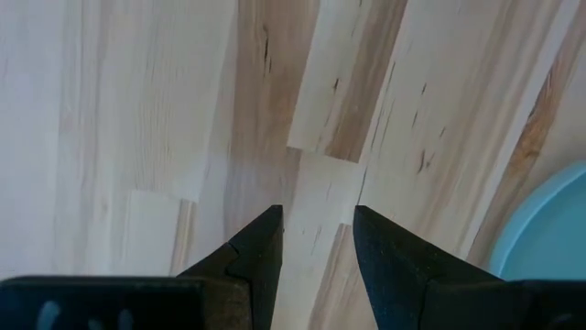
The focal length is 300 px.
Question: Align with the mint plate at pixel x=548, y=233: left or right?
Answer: Right.

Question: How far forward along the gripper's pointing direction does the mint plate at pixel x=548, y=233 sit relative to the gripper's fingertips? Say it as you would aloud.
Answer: Six centimetres.

